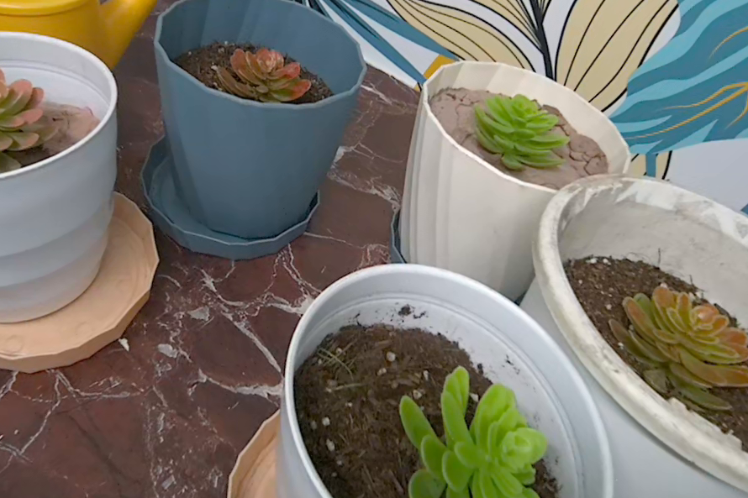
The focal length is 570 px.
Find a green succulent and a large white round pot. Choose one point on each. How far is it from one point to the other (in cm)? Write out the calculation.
Green succulent: at (482, 463), depth ≈ 20.8 cm
Large white round pot: at (684, 469), depth ≈ 21.7 cm
Offset across the image ≈ 8.0 cm
Depth offset = 21.7 - 20.8 = 0.9 cm
Distance = √(offset across the image² + depth offset²) = √(8.0² + 0.9²) = 8.1 cm
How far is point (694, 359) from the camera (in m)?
0.273
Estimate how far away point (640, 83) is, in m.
0.531
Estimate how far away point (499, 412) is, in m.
0.222
